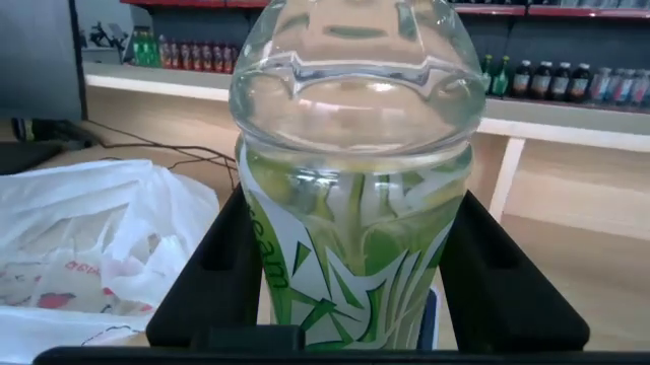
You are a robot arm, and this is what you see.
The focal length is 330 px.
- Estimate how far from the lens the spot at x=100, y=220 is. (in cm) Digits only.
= 45.2
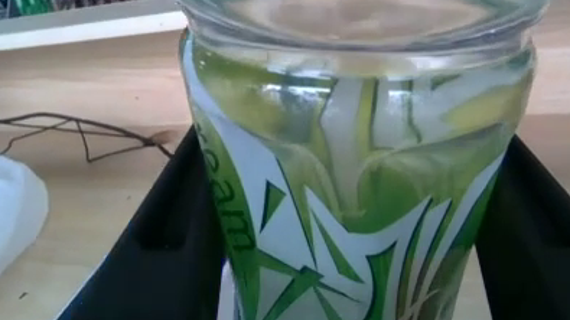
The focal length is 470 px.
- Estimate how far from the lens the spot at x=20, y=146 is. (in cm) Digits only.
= 71.5
